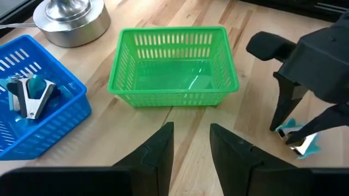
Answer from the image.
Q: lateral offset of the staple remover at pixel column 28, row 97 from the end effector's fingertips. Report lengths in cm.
Roughly 20 centimeters left.
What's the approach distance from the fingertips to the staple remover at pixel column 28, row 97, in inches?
Roughly 5 inches ahead of the tips.
